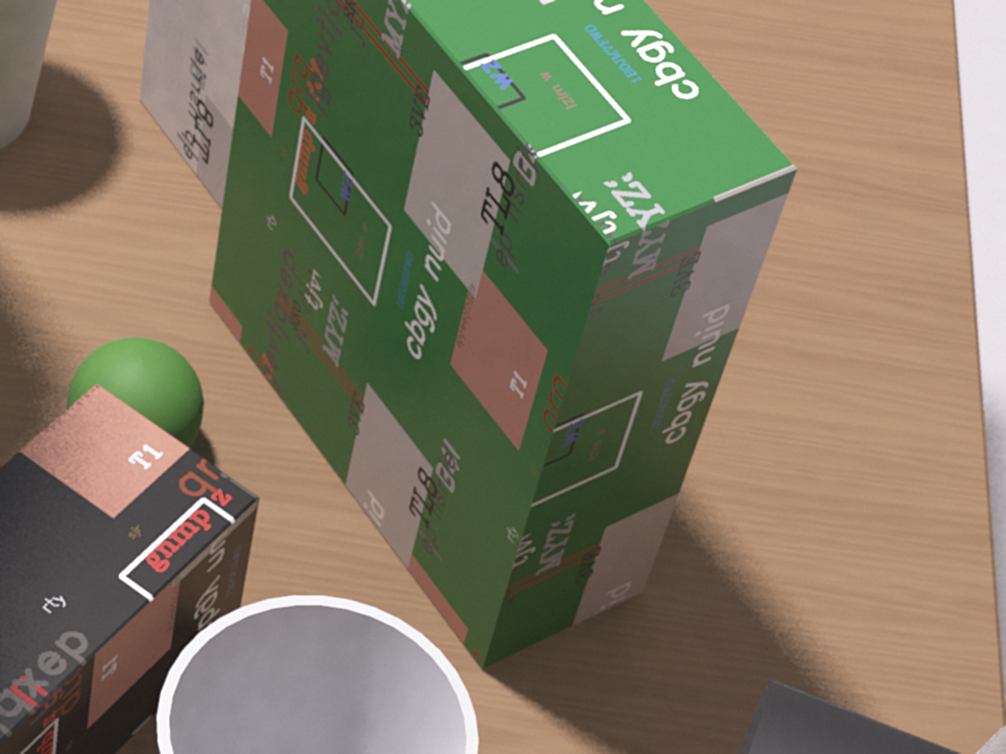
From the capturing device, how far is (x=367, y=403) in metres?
0.864

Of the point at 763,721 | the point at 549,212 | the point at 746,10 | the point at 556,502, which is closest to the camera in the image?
the point at 763,721

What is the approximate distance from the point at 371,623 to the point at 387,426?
10.8 cm

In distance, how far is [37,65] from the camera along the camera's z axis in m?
0.947

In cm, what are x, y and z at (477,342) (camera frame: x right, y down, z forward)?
(-0.7, -1.0, 79.0)

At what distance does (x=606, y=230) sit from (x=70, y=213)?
0.295 m

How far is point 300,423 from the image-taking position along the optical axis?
35.89 inches

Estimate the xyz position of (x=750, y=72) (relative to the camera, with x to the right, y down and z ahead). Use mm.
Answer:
(93, -115, 1056)

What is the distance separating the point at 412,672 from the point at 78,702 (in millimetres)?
92

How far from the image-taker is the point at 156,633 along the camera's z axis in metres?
0.793

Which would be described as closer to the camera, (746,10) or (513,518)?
(513,518)

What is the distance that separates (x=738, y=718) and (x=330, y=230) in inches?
7.76

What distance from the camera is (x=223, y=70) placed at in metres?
0.926

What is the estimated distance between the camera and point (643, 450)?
81.5 centimetres

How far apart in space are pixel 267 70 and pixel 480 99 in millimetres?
120

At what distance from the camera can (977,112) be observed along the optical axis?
80.90 inches

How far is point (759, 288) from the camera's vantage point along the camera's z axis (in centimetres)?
98.6

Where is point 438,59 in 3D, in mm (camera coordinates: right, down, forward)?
(-17, -85, 752)

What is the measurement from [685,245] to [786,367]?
23.4cm

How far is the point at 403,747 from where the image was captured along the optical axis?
0.781 m

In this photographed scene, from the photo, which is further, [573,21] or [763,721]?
[573,21]

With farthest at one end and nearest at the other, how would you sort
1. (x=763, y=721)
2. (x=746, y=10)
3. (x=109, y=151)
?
1. (x=746, y=10)
2. (x=109, y=151)
3. (x=763, y=721)

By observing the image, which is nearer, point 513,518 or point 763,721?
point 763,721
